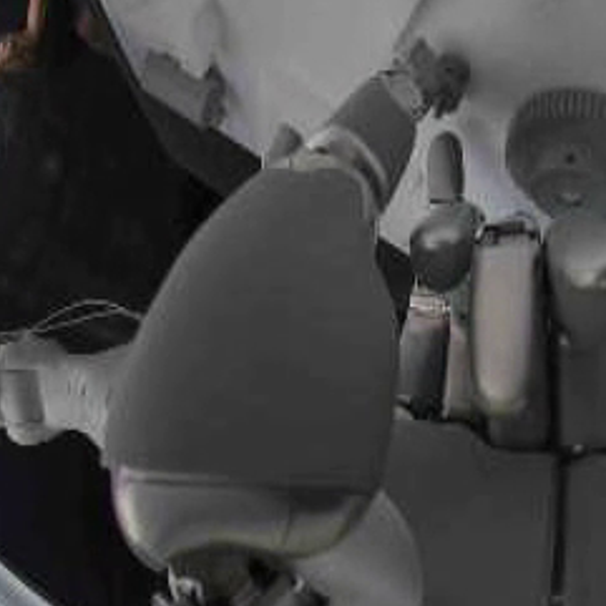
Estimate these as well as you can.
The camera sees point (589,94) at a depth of 77 mm.
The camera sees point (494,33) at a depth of 86 mm.
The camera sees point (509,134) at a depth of 111 mm.
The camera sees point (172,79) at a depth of 220 mm.
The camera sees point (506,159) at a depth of 118 mm.
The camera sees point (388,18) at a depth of 102 mm.
